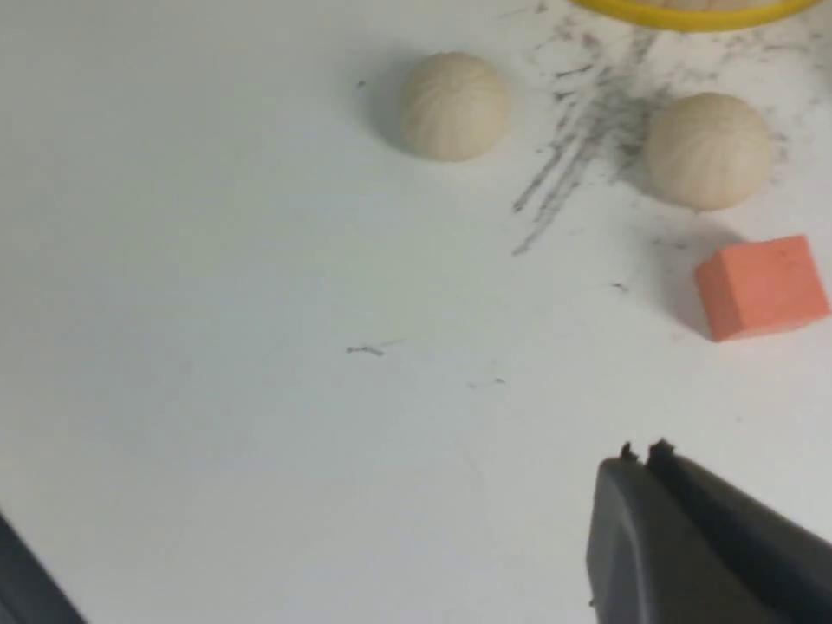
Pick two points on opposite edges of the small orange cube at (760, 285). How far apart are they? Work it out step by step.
Real span ≈ 3.7 cm
Opposite edges: (748, 244), (774, 332)
Span in pixels = √((774 - 748)² + (332 - 244)²) = 92 px
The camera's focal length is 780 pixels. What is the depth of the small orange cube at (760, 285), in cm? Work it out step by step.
Distance from the camera = focal length × real span / span in pixels = 780 × 3.7 / 92 = 31.4 cm
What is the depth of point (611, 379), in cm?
35.0
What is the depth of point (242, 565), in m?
0.352
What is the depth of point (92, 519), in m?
0.364
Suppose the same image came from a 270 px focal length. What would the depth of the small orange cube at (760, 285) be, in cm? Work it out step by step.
Distance from the camera = focal length × real span / span in pixels = 270 × 3.7 / 92 = 10.9 cm
